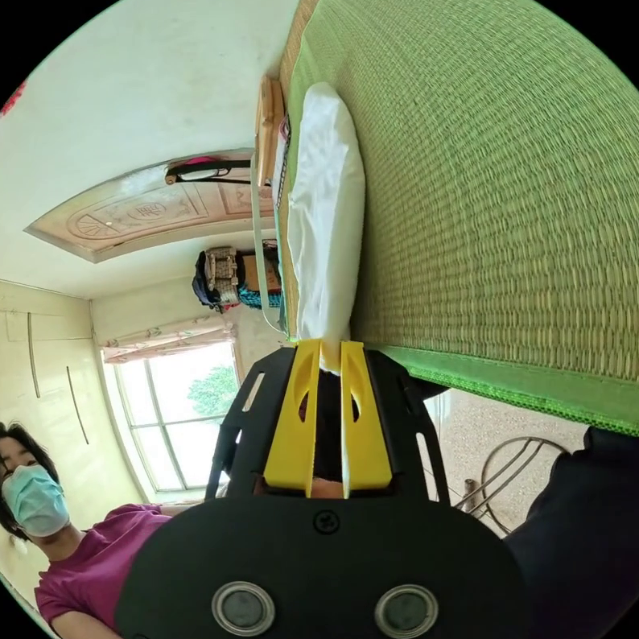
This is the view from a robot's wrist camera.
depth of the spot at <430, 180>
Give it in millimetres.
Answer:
about 141 millimetres
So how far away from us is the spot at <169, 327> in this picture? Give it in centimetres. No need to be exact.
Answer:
about 259 centimetres
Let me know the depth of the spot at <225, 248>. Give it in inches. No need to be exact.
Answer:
about 83 inches
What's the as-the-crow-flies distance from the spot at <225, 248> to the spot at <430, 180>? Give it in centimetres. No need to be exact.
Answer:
about 230 centimetres
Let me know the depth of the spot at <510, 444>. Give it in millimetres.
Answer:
about 510 millimetres
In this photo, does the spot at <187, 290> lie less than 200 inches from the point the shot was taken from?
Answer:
yes
